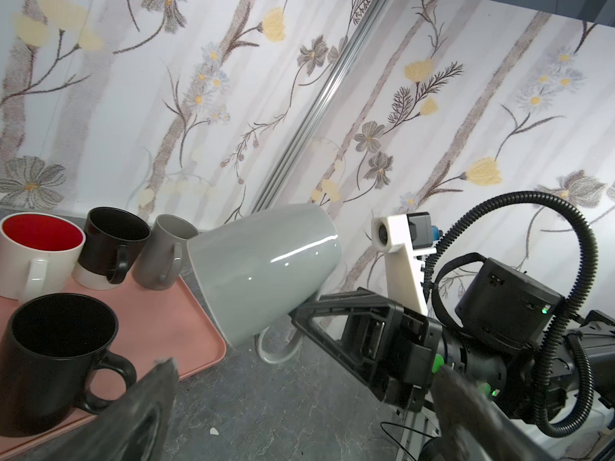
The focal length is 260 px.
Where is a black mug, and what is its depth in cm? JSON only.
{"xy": [62, 329], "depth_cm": 28.4}
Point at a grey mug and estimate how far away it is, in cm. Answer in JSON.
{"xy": [162, 258], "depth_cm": 45.6}
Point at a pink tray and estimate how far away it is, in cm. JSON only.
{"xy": [168, 329], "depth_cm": 43.0}
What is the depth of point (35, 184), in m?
0.491
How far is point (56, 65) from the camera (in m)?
0.434
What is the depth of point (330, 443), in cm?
43.7
